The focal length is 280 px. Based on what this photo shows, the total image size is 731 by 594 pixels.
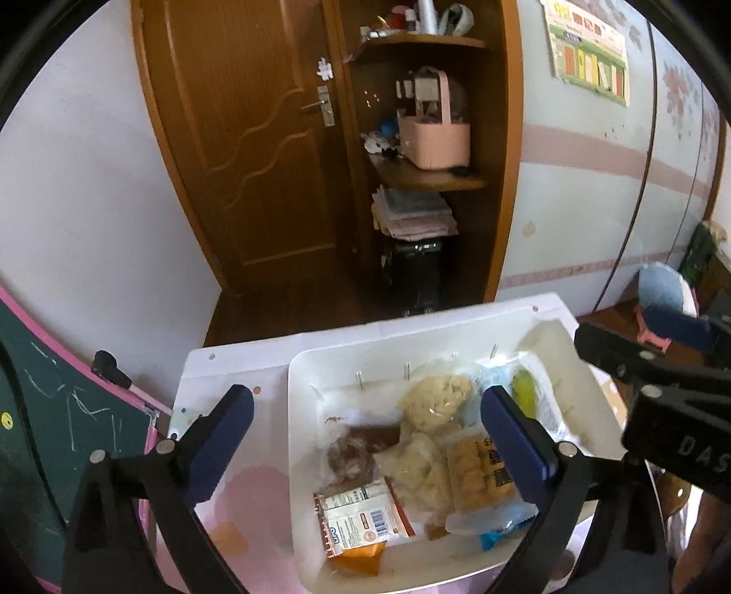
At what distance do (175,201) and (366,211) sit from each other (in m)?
0.965

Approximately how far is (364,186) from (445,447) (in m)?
1.213

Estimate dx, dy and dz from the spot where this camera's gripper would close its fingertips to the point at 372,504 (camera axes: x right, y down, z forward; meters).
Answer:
(0.008, 0.145, 0.085)

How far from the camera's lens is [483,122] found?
0.595 metres

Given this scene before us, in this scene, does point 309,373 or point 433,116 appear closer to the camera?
point 309,373

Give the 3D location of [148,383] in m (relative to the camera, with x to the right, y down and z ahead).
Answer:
(-0.791, 0.269, 0.786)

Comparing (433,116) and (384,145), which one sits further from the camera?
(384,145)

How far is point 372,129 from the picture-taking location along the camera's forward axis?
3.389ft

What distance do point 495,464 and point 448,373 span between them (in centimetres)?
12.0

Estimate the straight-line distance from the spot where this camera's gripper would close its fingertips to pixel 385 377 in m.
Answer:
0.215

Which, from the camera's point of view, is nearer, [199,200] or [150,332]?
[150,332]

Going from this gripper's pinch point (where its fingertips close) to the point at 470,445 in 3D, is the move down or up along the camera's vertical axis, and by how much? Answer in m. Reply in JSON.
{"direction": "down", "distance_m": 0.091}

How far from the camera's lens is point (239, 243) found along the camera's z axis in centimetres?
136.2

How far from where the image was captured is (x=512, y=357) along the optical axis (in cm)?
33.9

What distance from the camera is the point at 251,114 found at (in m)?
0.922

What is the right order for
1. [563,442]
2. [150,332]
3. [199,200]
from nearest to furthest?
[563,442]
[150,332]
[199,200]

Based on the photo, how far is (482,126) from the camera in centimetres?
61.1

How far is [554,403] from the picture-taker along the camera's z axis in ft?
0.817

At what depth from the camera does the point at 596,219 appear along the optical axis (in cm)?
73.7

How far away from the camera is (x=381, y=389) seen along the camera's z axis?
0.340 m

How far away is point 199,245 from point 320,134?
0.851 meters

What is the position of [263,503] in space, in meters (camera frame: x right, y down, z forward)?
(-0.115, 0.223, 0.252)

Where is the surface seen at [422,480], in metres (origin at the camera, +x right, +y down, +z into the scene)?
(0.053, 0.153, 0.216)

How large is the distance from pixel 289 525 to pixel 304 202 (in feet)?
4.242

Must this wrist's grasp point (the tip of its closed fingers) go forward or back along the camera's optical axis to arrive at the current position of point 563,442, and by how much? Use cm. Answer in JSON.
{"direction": "back", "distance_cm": 6.6}

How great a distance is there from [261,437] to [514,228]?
2.784 feet

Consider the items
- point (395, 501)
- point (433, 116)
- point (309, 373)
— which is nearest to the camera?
point (395, 501)
